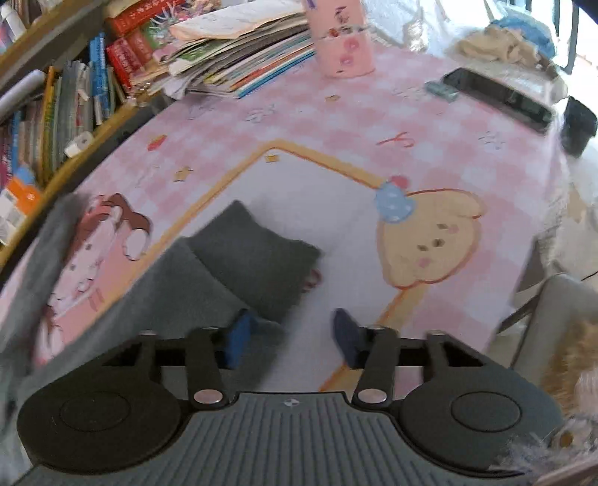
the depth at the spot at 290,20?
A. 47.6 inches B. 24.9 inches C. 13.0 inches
C.
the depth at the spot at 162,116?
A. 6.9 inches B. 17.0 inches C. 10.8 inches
B.
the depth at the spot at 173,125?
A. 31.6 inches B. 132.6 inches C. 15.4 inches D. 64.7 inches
C.
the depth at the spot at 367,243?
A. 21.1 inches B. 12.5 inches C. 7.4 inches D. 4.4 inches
C.
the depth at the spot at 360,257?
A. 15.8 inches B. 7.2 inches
B.
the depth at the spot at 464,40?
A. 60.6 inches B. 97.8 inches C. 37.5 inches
C.
